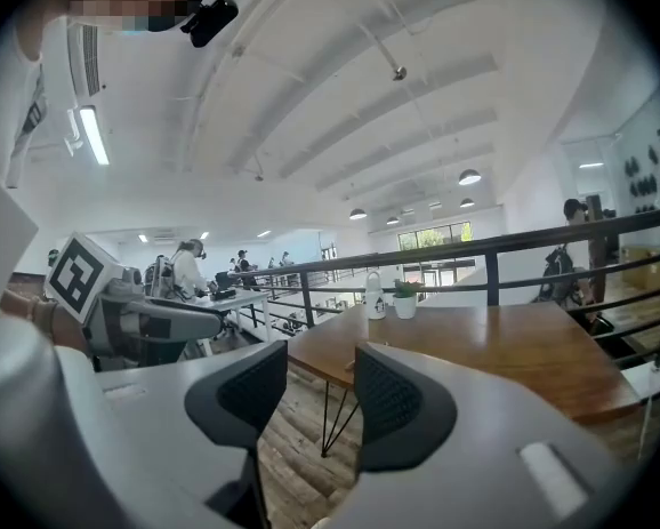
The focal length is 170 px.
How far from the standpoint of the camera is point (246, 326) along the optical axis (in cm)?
261.5

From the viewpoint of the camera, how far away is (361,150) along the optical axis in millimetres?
3793

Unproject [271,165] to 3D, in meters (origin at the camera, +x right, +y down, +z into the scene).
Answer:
(-1.419, -2.427, 3.698)

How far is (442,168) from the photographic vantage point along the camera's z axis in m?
4.07

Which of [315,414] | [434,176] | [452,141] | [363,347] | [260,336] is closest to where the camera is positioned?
[363,347]

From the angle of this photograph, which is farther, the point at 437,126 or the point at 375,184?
the point at 375,184

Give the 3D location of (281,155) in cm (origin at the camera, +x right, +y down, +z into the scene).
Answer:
(-111.2, -253.1, 350.7)

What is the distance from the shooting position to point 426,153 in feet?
12.15

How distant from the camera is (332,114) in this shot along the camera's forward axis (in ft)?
8.68

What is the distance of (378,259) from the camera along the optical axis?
1.06m

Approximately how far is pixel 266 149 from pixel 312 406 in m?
4.26

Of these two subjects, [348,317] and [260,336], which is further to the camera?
[260,336]

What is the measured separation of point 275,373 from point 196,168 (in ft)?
15.08

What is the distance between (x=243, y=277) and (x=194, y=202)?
2507 millimetres

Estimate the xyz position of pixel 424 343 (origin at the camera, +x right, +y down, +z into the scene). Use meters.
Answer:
(0.292, 0.244, 0.477)

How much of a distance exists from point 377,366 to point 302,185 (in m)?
5.52

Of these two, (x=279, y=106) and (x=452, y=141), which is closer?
(x=279, y=106)

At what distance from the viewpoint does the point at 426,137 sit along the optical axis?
125.85 inches

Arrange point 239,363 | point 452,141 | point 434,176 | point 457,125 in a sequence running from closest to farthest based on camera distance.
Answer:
point 239,363 → point 457,125 → point 452,141 → point 434,176

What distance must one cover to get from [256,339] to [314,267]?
165.4cm

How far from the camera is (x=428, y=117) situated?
8.525 feet

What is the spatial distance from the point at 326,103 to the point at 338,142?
3.712 feet

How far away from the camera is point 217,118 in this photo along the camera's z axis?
190.9 centimetres
